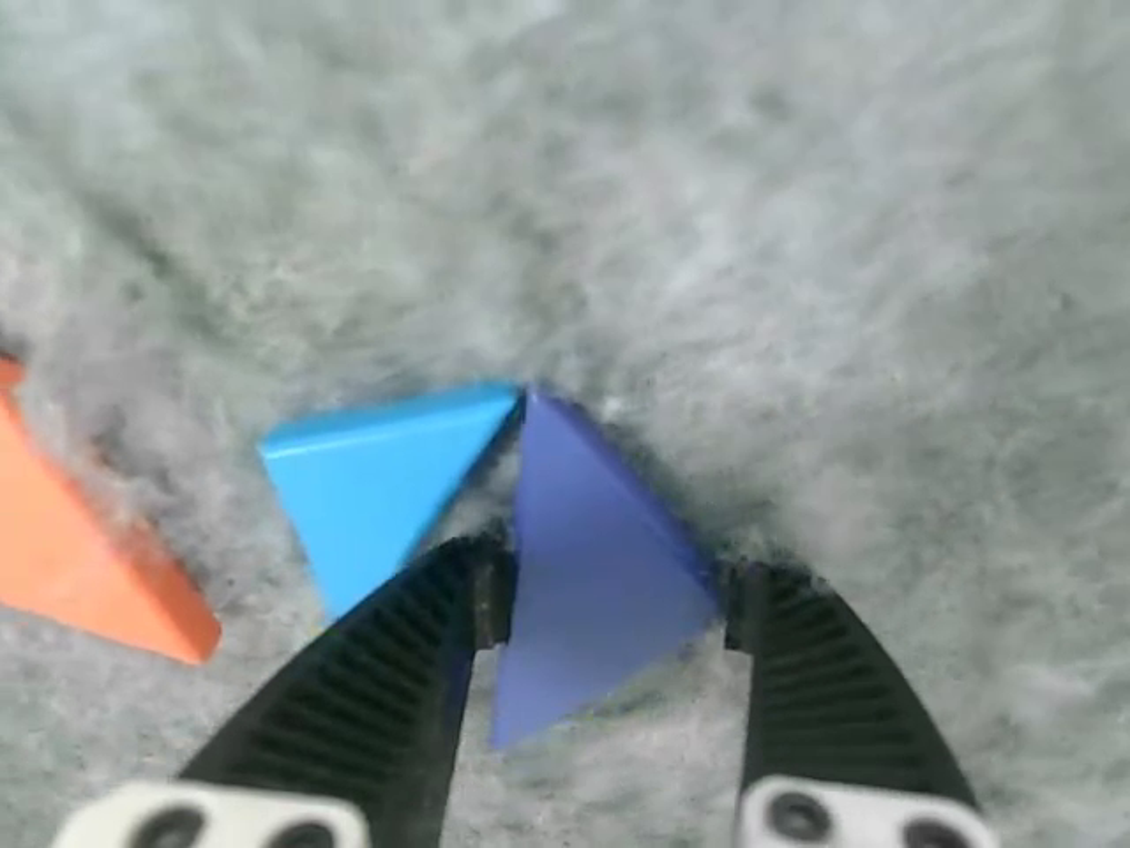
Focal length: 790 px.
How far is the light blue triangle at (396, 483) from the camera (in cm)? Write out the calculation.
Actual size ≈ 3.1 cm
Edges: (294, 527), (495, 441)
Size in pixels = √((495 - 294)² + (527 - 441)²) = 219 px
Distance = focal length · actual size / size in pixels = 790 · 3.1 / 219 = 11.2 cm
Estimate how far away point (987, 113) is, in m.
0.089
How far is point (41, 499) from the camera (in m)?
0.106
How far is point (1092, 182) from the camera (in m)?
0.092
